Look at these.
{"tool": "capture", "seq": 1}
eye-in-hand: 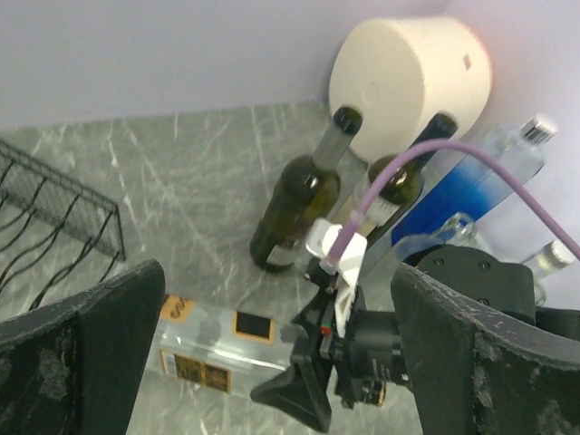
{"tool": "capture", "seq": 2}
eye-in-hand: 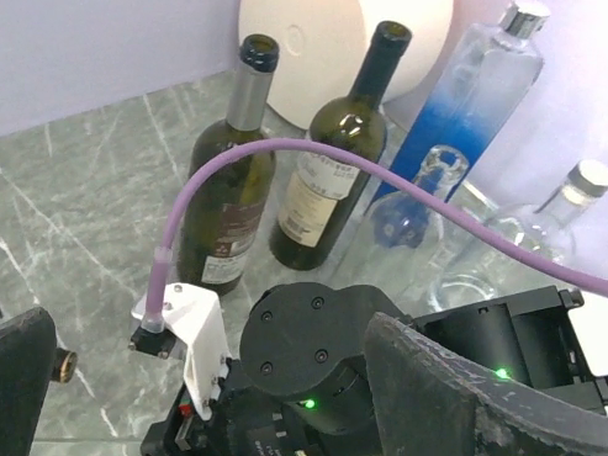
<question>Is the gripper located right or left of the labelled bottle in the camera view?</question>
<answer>Left.</answer>
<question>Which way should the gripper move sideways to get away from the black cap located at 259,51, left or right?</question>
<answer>Left.</answer>
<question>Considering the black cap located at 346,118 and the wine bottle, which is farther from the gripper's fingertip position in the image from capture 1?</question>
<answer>The wine bottle.</answer>
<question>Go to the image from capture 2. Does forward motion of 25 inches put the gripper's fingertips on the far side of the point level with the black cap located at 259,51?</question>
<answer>Yes.</answer>
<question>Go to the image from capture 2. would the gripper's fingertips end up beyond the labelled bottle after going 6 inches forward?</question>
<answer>No.</answer>
